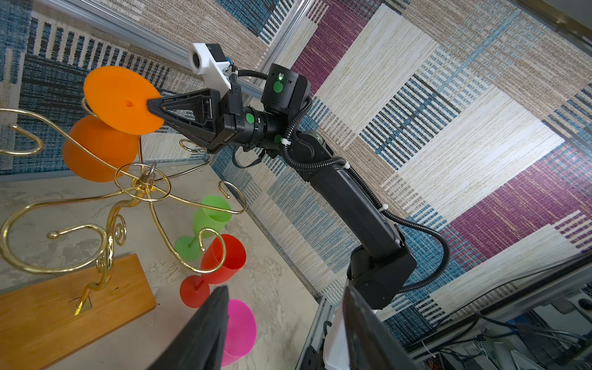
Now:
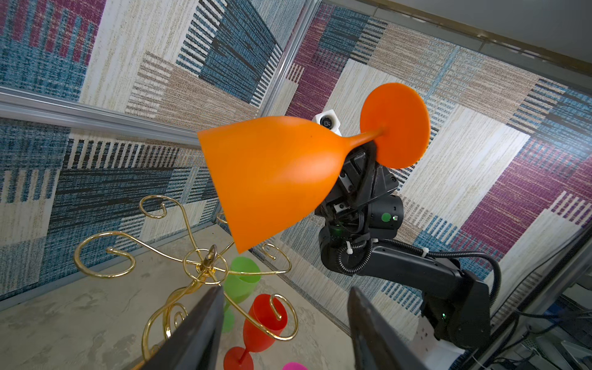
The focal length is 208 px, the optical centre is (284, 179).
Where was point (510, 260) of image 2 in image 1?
[490, 265]
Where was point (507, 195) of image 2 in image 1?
[512, 201]
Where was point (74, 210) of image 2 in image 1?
[46, 106]
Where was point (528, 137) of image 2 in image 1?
[562, 141]
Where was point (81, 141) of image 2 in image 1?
[48, 24]
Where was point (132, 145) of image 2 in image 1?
[112, 49]
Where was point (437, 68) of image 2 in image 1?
[484, 34]
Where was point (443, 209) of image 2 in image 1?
[438, 200]
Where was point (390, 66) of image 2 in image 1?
[428, 22]
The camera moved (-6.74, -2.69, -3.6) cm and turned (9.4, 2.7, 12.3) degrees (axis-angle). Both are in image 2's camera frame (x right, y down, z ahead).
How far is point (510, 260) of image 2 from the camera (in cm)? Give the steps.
In image 1: (490, 265)
Lens distortion: small
With the camera's turn undone = (490, 265) rotated by (-9.4, -2.7, -12.3) degrees = (501, 255)
Shift in x = 501 - 510 = -9 px, too small to triangulate
Estimated depth ≈ 61.5 cm
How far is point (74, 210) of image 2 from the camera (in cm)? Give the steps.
In image 1: (46, 106)
Lens distortion: small
With the camera's turn undone = (46, 106) rotated by (-9.4, -2.7, -12.3) degrees = (21, 193)
Shift in x = 21 - 74 = -53 px
Pixels from centre = 21 - 284 = -263 px
Depth = (focal length * move right - pixels from centre * move ahead) / shift = (208 * (-6.74) - (-263) * (-3.6)) / (-53) = (-1401.92 - 946.8) / (-53) = -2348.72 / (-53) = 44.3 cm
